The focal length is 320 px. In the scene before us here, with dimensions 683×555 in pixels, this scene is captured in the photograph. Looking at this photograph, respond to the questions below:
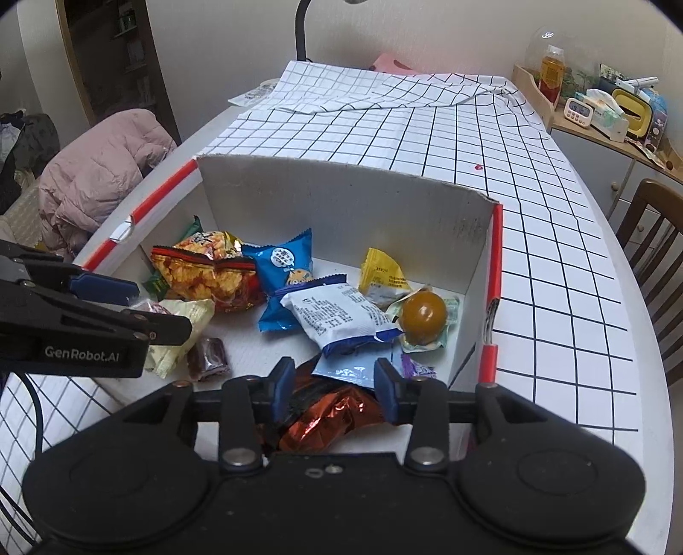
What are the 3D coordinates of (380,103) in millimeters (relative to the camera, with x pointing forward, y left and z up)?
(608, -97, 411)

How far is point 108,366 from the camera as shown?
100 millimetres

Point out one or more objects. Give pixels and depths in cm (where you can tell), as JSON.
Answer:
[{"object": "white cardboard box", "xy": [342, 192], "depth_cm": 25.3}, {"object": "black-checked white cloth", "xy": [534, 256], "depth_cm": 31.2}, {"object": "orange crisp bag", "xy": [209, 273], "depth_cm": 23.3}, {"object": "cluttered shelf", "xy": [606, 111]}, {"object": "white packet", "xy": [342, 316], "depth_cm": 21.8}, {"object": "brown ball", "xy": [425, 316], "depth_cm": 23.8}]

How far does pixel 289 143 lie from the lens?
0.508m

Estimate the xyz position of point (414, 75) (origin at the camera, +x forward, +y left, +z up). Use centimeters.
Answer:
(70.1, -21.2, 58.6)

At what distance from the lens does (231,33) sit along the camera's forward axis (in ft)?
2.522

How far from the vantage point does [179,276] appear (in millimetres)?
240

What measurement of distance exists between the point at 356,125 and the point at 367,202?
37.7 centimetres

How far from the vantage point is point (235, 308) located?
10.37 inches

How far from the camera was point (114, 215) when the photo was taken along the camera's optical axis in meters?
0.419

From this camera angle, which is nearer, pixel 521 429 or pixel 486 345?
pixel 521 429

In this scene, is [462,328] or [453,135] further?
[453,135]

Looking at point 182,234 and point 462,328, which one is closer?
point 462,328

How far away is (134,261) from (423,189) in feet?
0.801

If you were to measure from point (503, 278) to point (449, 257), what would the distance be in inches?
3.36

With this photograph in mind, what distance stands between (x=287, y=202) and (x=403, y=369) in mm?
177

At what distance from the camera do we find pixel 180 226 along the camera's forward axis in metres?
0.277

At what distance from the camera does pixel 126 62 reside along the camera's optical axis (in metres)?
2.082
